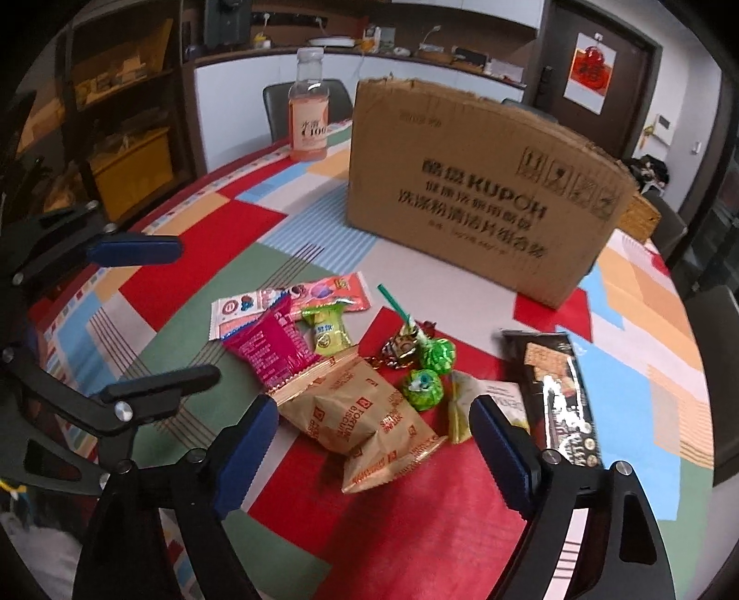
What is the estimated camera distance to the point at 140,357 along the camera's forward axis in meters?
0.168

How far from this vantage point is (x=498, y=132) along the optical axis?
0.493ft

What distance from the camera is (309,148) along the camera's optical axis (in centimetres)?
38.1

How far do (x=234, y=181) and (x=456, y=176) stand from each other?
318 mm

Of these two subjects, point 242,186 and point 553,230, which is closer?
point 553,230

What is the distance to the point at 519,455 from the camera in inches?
2.84

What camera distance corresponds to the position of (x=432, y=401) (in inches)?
6.23

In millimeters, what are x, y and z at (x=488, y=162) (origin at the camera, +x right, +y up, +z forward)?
(83, 112, 171)

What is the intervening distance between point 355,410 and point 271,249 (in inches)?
7.35

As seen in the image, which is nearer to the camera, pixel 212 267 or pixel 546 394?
pixel 546 394

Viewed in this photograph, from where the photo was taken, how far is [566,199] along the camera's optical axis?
0.521 ft

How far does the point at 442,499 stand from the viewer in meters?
0.136

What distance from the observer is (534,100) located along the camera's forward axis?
58.00 inches

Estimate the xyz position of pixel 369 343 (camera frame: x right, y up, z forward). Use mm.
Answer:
(-3, -18, 199)

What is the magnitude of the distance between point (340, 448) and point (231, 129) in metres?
1.109

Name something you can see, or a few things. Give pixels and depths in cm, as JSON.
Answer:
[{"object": "round table", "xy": [416, 531], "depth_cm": 12.3}, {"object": "orange drink bottle", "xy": [310, 111], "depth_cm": 33.1}, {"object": "small green pack", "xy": [328, 330], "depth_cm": 18.7}, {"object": "long black snack bar", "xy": [559, 393], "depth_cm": 15.4}, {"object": "magenta packet", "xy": [277, 346], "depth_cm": 15.8}, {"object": "brown fortune biscuit pack", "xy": [365, 416], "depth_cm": 12.8}]

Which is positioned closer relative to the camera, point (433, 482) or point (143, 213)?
point (433, 482)

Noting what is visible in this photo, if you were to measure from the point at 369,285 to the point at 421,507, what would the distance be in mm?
169
